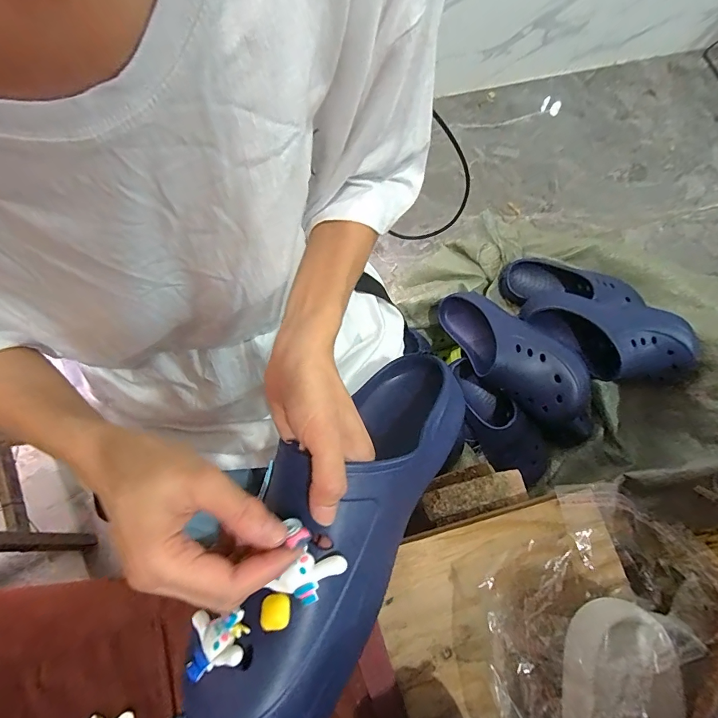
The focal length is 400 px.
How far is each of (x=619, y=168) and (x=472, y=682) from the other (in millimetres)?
1680

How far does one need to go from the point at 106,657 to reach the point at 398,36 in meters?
0.476

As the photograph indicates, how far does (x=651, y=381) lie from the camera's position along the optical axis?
0.764 m

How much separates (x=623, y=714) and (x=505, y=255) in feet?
2.527

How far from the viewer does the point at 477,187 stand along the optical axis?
54.24 inches

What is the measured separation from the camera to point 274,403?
27.3 centimetres

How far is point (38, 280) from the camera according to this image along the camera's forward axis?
25.1cm

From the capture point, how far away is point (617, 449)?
805mm

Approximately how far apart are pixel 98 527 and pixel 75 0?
3.732ft

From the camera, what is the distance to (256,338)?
15.33 inches

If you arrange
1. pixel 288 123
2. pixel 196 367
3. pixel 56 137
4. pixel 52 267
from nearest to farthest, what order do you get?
1. pixel 56 137
2. pixel 288 123
3. pixel 52 267
4. pixel 196 367

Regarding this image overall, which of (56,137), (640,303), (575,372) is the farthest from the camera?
(640,303)

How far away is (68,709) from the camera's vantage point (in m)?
0.292

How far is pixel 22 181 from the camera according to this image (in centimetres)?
18.8

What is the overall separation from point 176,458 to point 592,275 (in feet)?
2.700

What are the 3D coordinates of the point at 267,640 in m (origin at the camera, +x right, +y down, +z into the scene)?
(-0.053, 0.164, 0.223)

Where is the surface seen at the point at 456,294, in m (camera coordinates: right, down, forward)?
(0.191, -0.124, 0.802)

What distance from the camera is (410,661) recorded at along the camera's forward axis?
0.313 metres

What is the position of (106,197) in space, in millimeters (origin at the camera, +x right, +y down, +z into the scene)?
(-123, -77, 200)

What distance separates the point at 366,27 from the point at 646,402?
0.873 meters

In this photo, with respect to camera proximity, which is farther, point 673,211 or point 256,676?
point 673,211

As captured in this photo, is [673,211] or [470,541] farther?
[673,211]

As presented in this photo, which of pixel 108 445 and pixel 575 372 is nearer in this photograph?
pixel 108 445
